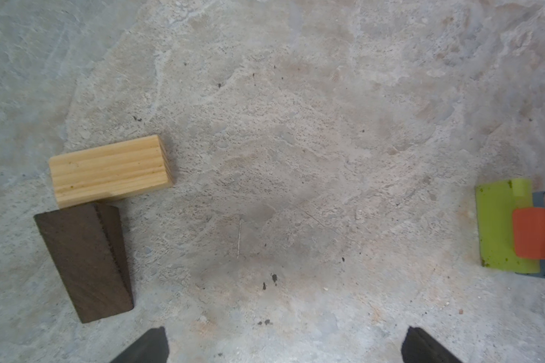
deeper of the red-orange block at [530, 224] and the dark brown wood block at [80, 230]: the red-orange block
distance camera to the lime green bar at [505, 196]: 179 mm
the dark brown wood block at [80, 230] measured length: 64 mm
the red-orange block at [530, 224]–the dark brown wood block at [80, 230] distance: 265 mm
